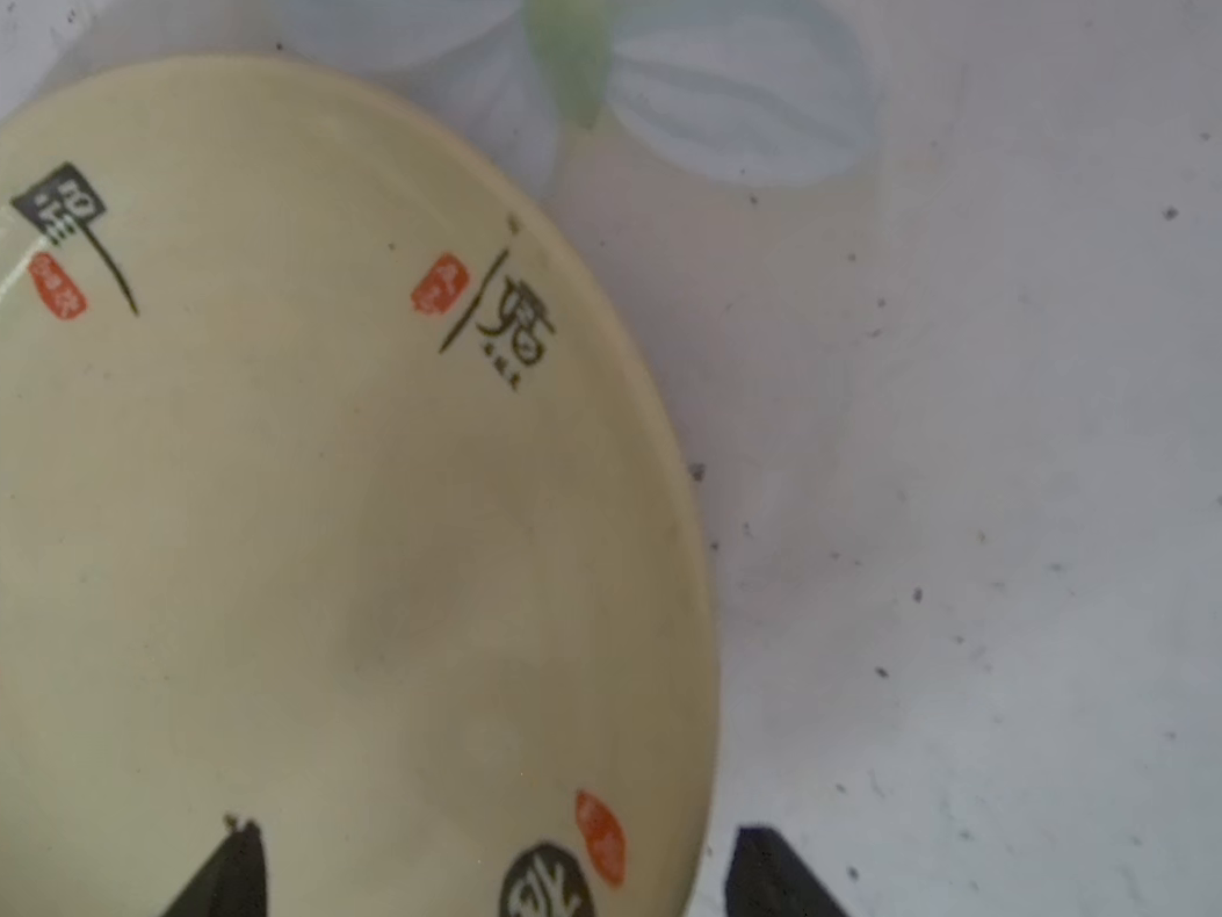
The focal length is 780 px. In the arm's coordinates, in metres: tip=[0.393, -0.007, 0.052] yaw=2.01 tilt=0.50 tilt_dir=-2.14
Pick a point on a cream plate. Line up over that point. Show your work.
Cream plate: at (252, 536)
Where the gripper would land: (519, 812)
Offset right in the picture: about -0.048 m
Offset up in the picture: about 0.032 m
Picture right, in the arm's axes = (cos(yaw), sin(yaw)) = (cos(2.01), sin(2.01)) = (-0.425, 0.905)
Picture up, in the arm's axes = (-sin(yaw), cos(yaw)) = (-0.905, -0.425)
Move = offset right * picture right + offset up * picture up = -0.048 * (-0.425, 0.905) + 0.032 * (-0.905, -0.425) = (-0.009, -0.057) m
New position = tip + move = (0.393, -0.007) + (-0.009, -0.057) = (0.384, -0.064) m
Length of the move = sqrt((-0.009)^2 + (-0.057)^2) = 0.058 m
Lined up already (within 0.02 m)? 0.058 >= 0.02, so no
